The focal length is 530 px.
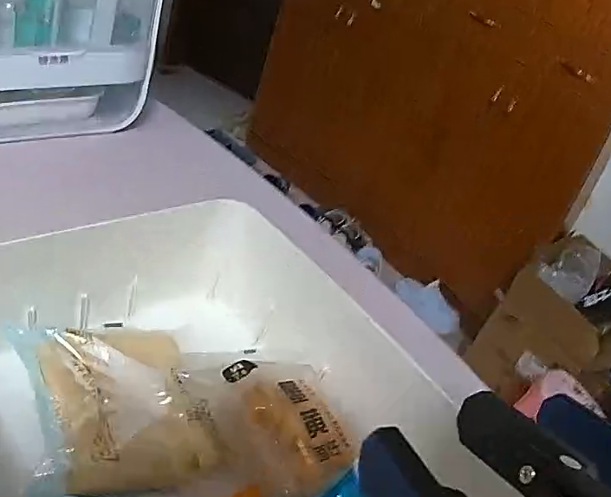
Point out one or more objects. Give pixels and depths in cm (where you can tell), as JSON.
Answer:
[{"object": "pink table", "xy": [79, 172], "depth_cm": 51.1}, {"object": "white clear-fronted cabinet", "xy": [44, 7]}]

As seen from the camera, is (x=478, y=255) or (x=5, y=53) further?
(x=478, y=255)

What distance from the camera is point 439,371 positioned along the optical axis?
17.62 inches

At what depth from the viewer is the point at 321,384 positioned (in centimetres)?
35.3

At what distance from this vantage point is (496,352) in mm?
1558

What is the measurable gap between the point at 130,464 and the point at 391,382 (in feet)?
0.52

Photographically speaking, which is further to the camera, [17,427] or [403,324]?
[403,324]

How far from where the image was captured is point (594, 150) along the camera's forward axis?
144.2 centimetres

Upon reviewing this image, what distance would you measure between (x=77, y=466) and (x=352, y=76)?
193.4 centimetres

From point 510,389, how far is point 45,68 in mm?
1518

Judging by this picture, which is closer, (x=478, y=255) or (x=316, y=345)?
(x=316, y=345)

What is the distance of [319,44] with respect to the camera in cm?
204.1

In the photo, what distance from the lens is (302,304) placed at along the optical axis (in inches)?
14.04

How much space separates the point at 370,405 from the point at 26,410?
214mm

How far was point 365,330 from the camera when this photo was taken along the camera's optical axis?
12.73 inches

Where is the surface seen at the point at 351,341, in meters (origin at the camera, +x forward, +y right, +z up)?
(0.332, 0.030, -0.057)

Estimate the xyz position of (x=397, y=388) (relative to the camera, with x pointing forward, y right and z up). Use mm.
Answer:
(312, 58, -82)

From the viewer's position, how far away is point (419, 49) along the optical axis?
1768 mm
